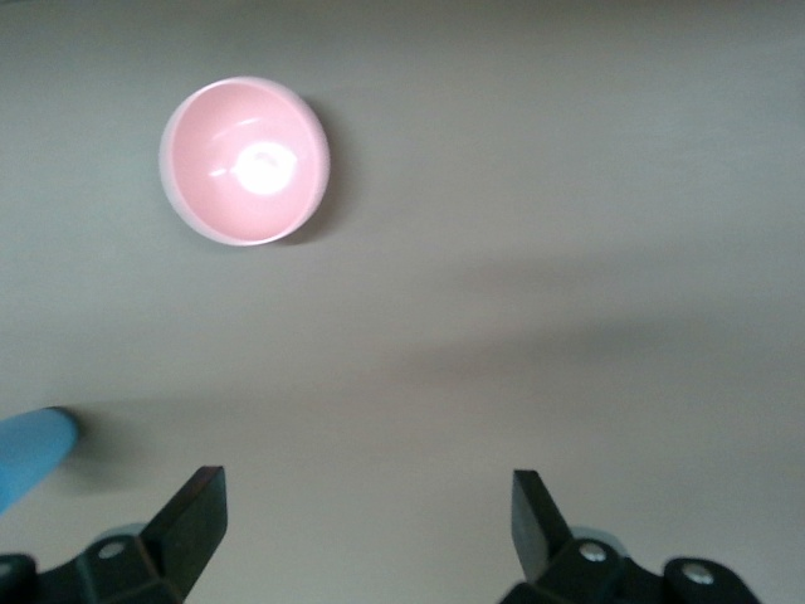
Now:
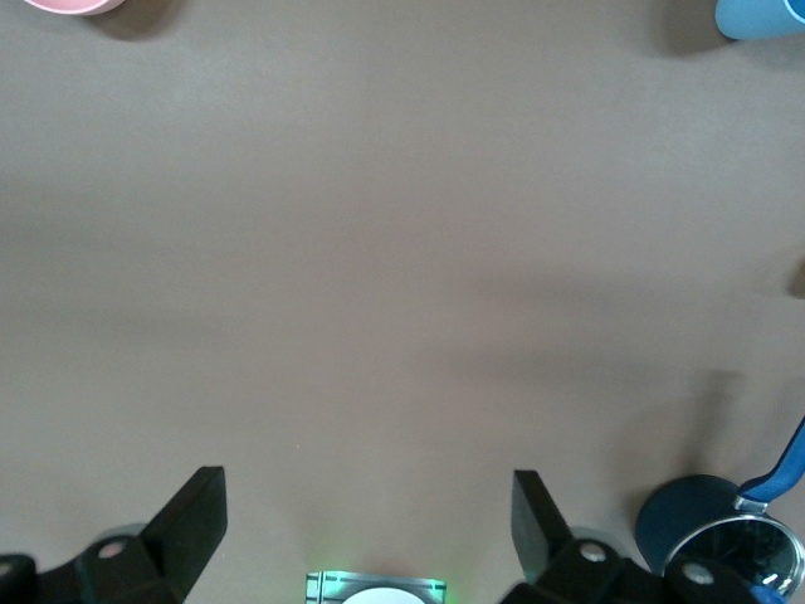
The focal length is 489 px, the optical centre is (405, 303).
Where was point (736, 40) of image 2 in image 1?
out of view
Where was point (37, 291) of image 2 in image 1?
[237, 501]
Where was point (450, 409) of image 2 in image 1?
[693, 542]
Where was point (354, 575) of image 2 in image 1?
out of view
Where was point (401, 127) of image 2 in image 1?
[596, 263]
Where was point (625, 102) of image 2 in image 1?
out of view
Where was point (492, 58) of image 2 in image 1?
[682, 174]
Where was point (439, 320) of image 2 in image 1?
[665, 449]
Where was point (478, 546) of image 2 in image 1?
out of view
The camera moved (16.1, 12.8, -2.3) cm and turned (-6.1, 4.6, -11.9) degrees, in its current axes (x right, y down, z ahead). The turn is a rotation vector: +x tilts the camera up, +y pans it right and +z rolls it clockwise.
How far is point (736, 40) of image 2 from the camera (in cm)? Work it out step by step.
Same point in image 1: out of view, so can't triangulate
Depth ≈ 48.2 cm
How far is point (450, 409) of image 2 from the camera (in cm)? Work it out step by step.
Same point in image 1: (693, 542)
Lens distortion: small
Corrected for the turn = (693, 542) rotated by (6.1, -4.6, 11.9) degrees = (586, 518)
Parallax in x = 586 − 450 = 136 px
Pixels from centre = 586 − 405 = 181 px
Depth = (focal length × move right − pixels from centre × move ahead) / parallax = (489 × 16.1 − 181 × (-2.3)) / 136 = (7872.9 − (-416.3)) / 136 = 8289.2 / 136 = 61.0 cm
